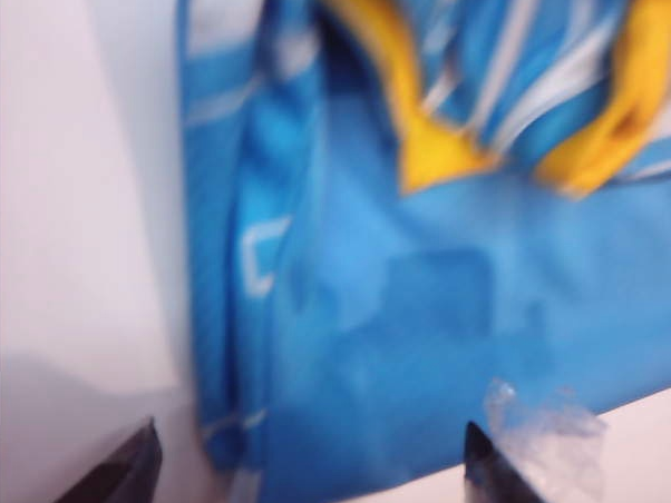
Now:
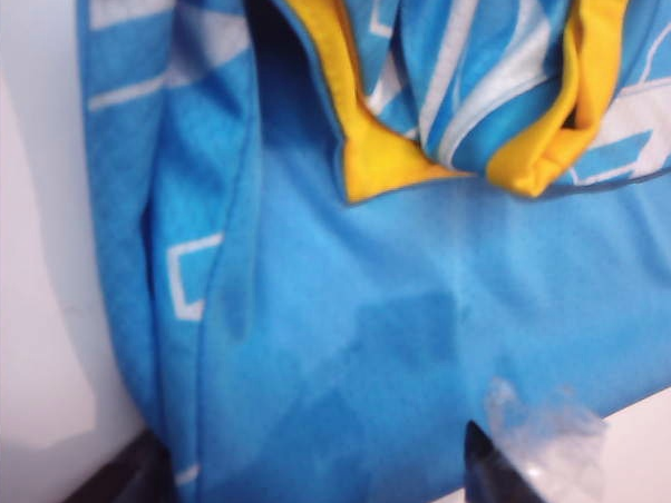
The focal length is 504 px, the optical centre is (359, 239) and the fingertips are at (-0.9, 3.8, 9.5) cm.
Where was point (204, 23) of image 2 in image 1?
[279, 44]
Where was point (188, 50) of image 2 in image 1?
[266, 66]
